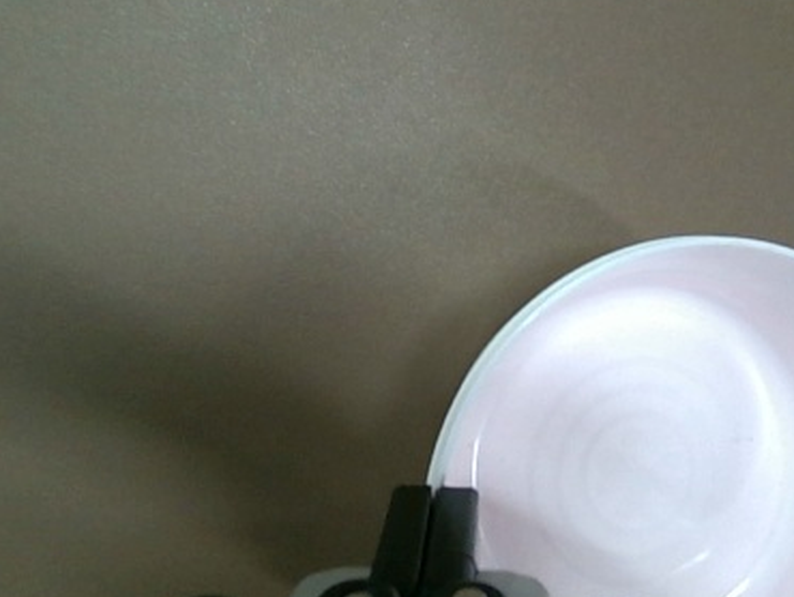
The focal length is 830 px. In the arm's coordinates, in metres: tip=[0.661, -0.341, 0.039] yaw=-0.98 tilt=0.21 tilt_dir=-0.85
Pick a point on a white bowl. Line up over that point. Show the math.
White bowl: at (704, 437)
Where the gripper would land: (406, 455)
Offset right in the picture: about 0.066 m
Offset up in the picture: about 0.010 m
Picture right, in the arm's axes = (cos(yaw), sin(yaw)) = (cos(-0.98), sin(-0.98)) = (0.557, -0.830)
Picture up, in the arm's axes = (-sin(yaw), cos(yaw)) = (0.830, 0.557)
Move = offset right * picture right + offset up * picture up = 0.066 * (0.557, -0.830) + 0.010 * (0.830, 0.557) = (0.045, -0.049) m
Target = tip + move = (0.661, -0.341) + (0.045, -0.049) = (0.706, -0.390) m
Distance to move = sqrt(0.045^2 + (-0.049)^2) = 0.067 m
Lined up before the move (within 0.02 m)? 0.067 >= 0.02, so no
